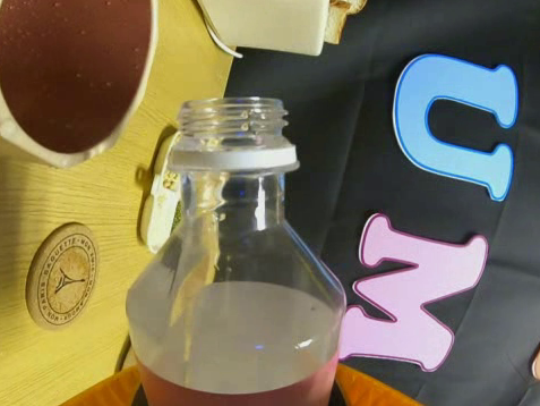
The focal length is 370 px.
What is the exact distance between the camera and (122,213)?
0.334 m

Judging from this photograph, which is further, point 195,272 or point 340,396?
point 340,396

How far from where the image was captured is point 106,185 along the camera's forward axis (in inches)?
11.94

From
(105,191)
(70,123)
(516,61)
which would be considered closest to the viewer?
(70,123)

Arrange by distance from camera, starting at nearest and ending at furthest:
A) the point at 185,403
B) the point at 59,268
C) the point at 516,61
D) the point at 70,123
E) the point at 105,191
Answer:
the point at 185,403
the point at 70,123
the point at 59,268
the point at 105,191
the point at 516,61

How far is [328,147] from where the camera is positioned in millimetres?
738

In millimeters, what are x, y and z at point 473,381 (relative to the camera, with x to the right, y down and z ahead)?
(523, 505, 730)

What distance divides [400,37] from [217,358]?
2.812ft

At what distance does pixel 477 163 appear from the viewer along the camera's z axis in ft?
2.372

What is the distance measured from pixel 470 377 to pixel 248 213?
95.2cm

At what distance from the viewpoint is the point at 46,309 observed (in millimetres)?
214

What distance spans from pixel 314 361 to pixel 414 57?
0.827m

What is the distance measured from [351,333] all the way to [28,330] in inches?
26.59

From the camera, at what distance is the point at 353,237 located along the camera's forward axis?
736 millimetres

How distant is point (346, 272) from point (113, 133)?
2.270ft

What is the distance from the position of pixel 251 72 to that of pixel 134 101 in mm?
687

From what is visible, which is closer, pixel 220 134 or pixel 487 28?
pixel 220 134

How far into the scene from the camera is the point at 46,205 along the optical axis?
221mm

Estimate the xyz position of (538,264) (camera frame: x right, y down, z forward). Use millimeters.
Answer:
(655, 163, 719)

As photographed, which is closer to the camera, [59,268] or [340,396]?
[340,396]

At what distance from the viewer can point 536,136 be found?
0.715 m

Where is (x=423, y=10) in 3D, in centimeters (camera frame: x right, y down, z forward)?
(37.4, -52.7, 72.3)

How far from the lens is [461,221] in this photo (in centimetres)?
72.6
